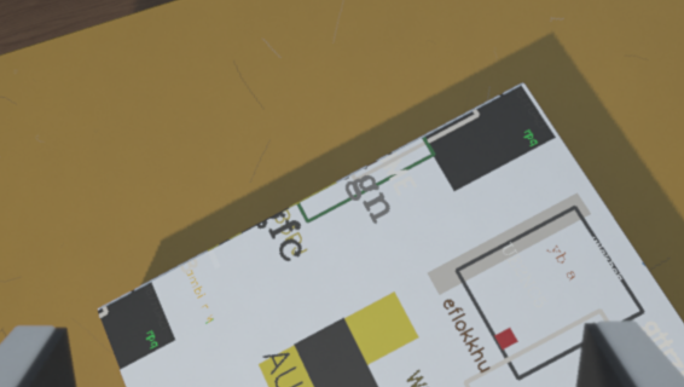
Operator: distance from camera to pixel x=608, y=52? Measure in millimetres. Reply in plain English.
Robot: The picture puts pixel x=608, y=52 at a depth of 336 mm.
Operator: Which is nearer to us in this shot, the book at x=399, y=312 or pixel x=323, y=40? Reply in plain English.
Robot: Of the two, the book at x=399, y=312 and pixel x=323, y=40, the one nearest the camera is the book at x=399, y=312.
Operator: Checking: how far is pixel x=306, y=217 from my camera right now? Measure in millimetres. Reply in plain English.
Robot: The picture puts pixel x=306, y=217 at a depth of 302 mm.
